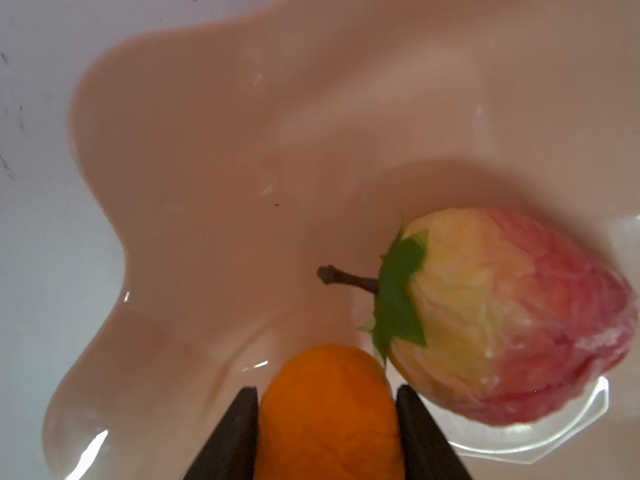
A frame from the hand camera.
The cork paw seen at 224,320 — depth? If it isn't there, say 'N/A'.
N/A

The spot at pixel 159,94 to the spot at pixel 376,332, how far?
Straight line: 7.9cm.

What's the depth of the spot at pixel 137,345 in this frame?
Depth: 10.9cm.

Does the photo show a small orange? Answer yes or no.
yes

